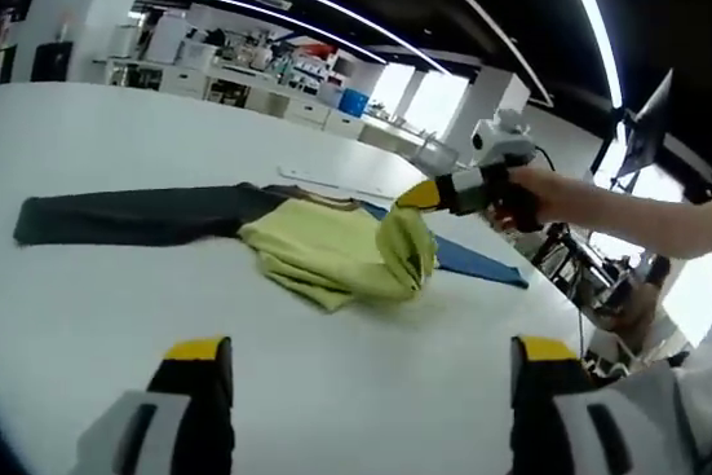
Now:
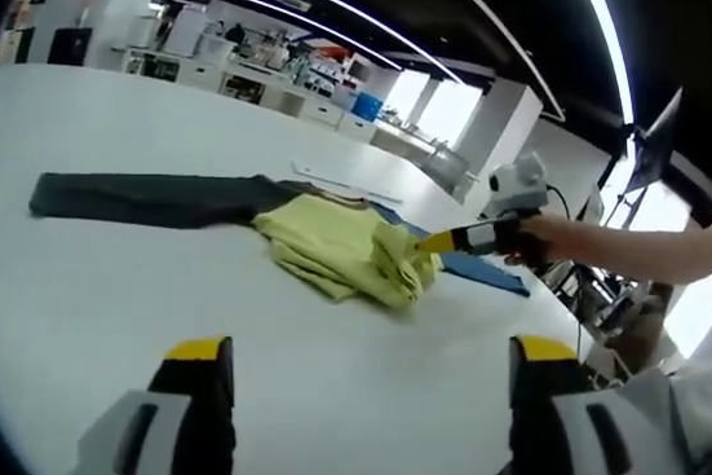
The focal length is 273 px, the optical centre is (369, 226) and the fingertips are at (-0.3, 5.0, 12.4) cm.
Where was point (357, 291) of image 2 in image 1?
[352, 298]
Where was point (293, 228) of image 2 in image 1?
[281, 237]
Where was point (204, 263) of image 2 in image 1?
[192, 281]
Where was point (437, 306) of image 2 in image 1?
[434, 305]
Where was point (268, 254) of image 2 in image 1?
[256, 267]
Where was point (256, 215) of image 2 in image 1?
[242, 226]
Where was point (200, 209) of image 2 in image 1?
[185, 223]
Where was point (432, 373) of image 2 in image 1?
[433, 376]
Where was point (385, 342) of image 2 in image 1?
[382, 346]
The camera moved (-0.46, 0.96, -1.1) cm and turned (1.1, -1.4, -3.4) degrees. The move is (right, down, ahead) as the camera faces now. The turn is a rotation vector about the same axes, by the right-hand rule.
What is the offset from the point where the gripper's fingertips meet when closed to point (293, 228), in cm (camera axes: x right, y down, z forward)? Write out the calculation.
Match in image 1: (281, 237)
Lens distortion: small
Corrected for the turn = (281, 237) rotated by (-1.1, 1.4, 3.4) degrees = (288, 237)
Shift in y = 237 - 228 = 9 px, too small to triangulate
Depth by eye ≈ 34.2 cm
Right of the camera ≈ -9.8 cm
Down from the camera ≈ 0.2 cm
Offset = (right, down, depth) - fingertips = (-9.8, 0.2, 34.2) - (-0.3, 5.0, 12.4) = (-9.5, -4.8, 21.8) cm
If I closed now, would that point be between the fingertips? no
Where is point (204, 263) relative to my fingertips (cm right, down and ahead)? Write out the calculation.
Match in image 1: (192, 281)
Lens distortion: too large to triangulate
Depth by eye ≈ 23.1 cm
Right of the camera ≈ -16.2 cm
Down from the camera ≈ 3.6 cm
Offset = (right, down, depth) - fingertips = (-16.2, 3.6, 23.1) - (-0.3, 5.0, 12.4) = (-15.9, -1.4, 10.7) cm
If I closed now, would that point be between the fingertips? no
